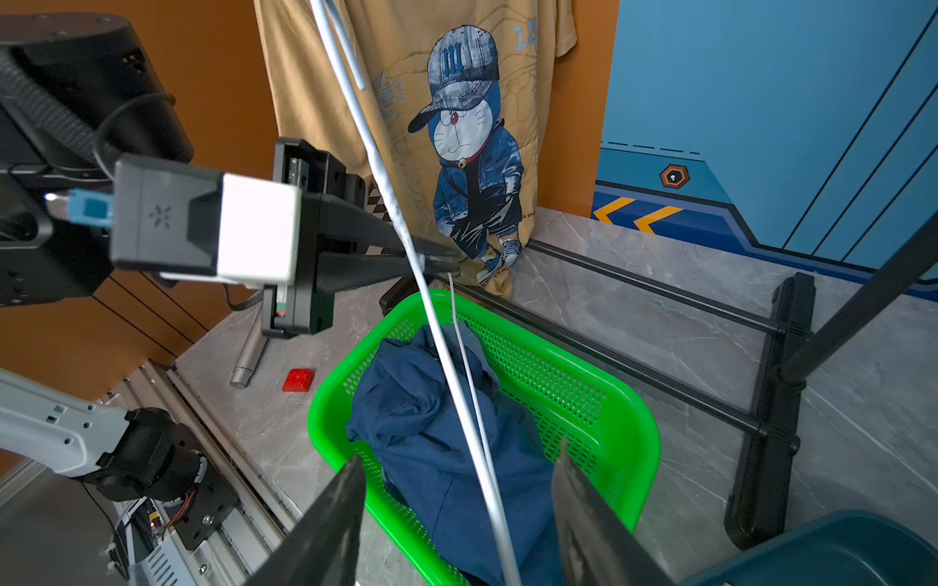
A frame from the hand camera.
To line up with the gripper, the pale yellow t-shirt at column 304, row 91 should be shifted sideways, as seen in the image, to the right.
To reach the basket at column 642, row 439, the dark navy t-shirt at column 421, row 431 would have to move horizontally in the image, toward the right.
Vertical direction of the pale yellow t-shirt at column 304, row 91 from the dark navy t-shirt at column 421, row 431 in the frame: up
